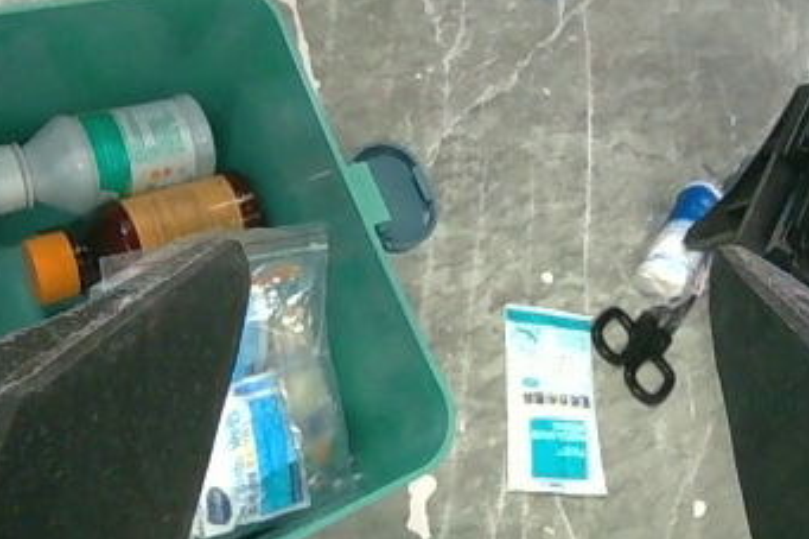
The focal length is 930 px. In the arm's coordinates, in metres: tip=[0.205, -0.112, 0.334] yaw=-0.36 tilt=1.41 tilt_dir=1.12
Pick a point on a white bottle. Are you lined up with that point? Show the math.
White bottle: at (88, 153)
Where the gripper would land if lowered straight down: (145, 521)
Offset right in the picture ≈ -0.061 m
Offset up in the picture ≈ 0.142 m
Picture right, in the arm's axes = (cos(yaw), sin(yaw)) = (cos(-0.36), sin(-0.36)) = (0.936, -0.352)
Picture up, in the arm's axes = (-sin(yaw), cos(yaw)) = (0.352, 0.936)
Move = offset right * picture right + offset up * picture up = -0.061 * (0.936, -0.352) + 0.142 * (0.352, 0.936) = (-0.007, 0.154) m
New position = tip + move = (0.205, -0.112) + (-0.007, 0.154) = (0.198, 0.042) m
Distance to move = sqrt((-0.007)^2 + 0.154^2) = 0.154 m
Lined up (within 0.02 m)? 0.154 >= 0.02, so no
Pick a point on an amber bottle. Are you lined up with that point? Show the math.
Amber bottle: at (157, 226)
Where the gripper would land if lowered straight down: (145, 521)
Offset right in the picture ≈ -0.026 m
Offset up in the picture ≈ 0.114 m
Picture right, in the arm's axes = (cos(yaw), sin(yaw)) = (cos(-0.36), sin(-0.36)) = (0.936, -0.352)
Picture up, in the arm's axes = (-sin(yaw), cos(yaw)) = (0.352, 0.936)
Move = offset right * picture right + offset up * picture up = -0.026 * (0.936, -0.352) + 0.114 * (0.352, 0.936) = (0.016, 0.116) m
New position = tip + move = (0.205, -0.112) + (0.016, 0.116) = (0.221, 0.004) m
Distance to move = sqrt(0.016^2 + 0.116^2) = 0.117 m
Lined up (within 0.02 m)? 0.117 >= 0.02, so no
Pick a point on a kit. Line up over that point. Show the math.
Kit: at (361, 362)
Where the gripper would land if lowered straight down: (145, 521)
Offset right in the picture ≈ 0.065 m
Offset up in the picture ≈ 0.062 m
Picture right, in the arm's axes = (cos(yaw), sin(yaw)) = (cos(-0.36), sin(-0.36)) = (0.936, -0.352)
Picture up, in the arm's axes = (-sin(yaw), cos(yaw)) = (0.352, 0.936)
Move = offset right * picture right + offset up * picture up = 0.065 * (0.936, -0.352) + 0.062 * (0.352, 0.936) = (0.083, 0.035) m
New position = tip + move = (0.205, -0.112) + (0.083, 0.035) = (0.288, -0.077) m
Distance to move = sqrt(0.083^2 + 0.035^2) = 0.090 m
Lined up before moving (within 0.02 m)? 0.090 >= 0.02, so no
